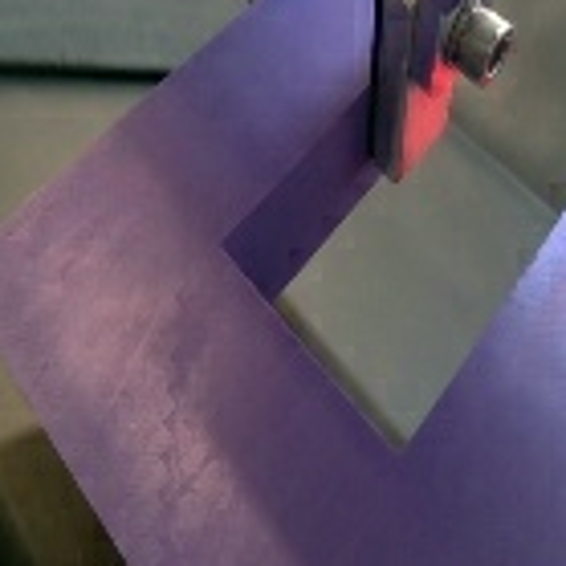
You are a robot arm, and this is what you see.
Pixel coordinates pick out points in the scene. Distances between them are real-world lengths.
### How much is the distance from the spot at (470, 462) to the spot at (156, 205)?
9.2 cm

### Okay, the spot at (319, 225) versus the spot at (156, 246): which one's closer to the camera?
The spot at (156, 246)

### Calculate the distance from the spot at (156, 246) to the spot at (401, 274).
17.8 cm

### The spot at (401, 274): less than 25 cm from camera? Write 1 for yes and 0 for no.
0

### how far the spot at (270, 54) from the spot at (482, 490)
11.0 cm

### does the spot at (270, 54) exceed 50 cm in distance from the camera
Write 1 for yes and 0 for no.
0

